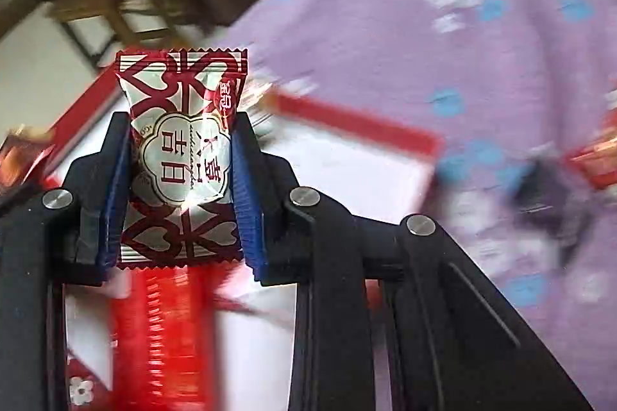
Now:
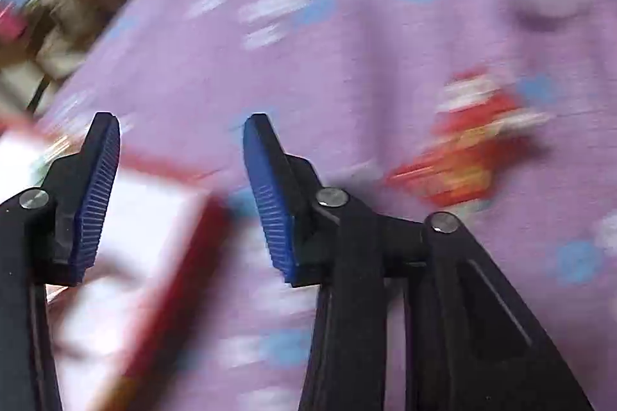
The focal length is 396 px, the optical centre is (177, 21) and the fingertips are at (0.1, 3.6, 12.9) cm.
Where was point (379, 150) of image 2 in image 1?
[557, 135]
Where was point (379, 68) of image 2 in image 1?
[551, 69]
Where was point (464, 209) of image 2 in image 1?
[614, 190]
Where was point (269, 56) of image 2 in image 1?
[450, 43]
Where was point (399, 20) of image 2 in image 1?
[562, 33]
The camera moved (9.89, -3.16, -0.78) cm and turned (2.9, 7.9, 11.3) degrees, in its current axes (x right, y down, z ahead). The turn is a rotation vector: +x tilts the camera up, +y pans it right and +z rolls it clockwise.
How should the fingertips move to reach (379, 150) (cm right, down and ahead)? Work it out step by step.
Same point in image 1: (557, 135)
Lens distortion: too large to triangulate
Depth ≈ 17.0 cm
Right of the camera ≈ 10.0 cm
Down from the camera ≈ 6.4 cm
From the fingertips = (right, down, depth) - fingertips = (10.0, 6.4, 17.0) - (0.1, 3.6, 12.9) = (9.9, 2.8, 4.1) cm
Between the fingers? no
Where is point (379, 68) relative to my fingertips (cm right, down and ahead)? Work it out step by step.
Same point in image 1: (551, 69)
Lens distortion: too large to triangulate
Depth ≈ 20.3 cm
Right of the camera ≈ 11.5 cm
Down from the camera ≈ 2.6 cm
From the fingertips = (right, down, depth) - fingertips = (11.5, 2.6, 20.3) - (0.1, 3.6, 12.9) = (11.4, -1.0, 7.4) cm
Between the fingers? no
